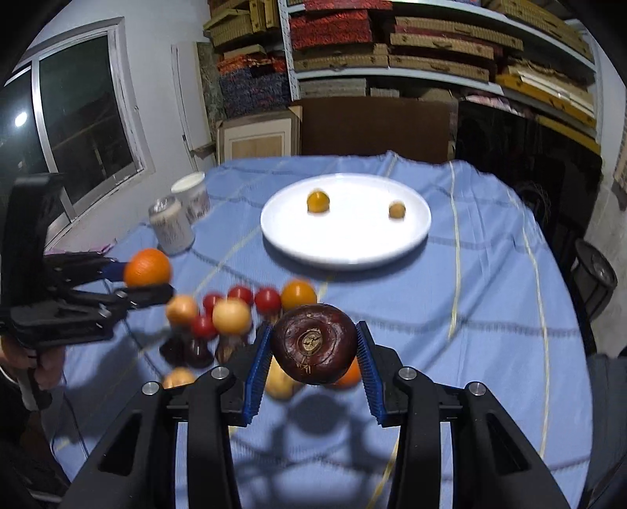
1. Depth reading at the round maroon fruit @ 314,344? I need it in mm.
104 millimeters
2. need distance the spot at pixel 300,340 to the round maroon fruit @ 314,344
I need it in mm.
6 millimeters
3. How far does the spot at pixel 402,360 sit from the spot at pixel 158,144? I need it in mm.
1624 millimeters
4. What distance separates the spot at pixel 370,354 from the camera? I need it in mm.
87 millimeters
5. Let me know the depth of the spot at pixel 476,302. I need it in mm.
225 millimeters
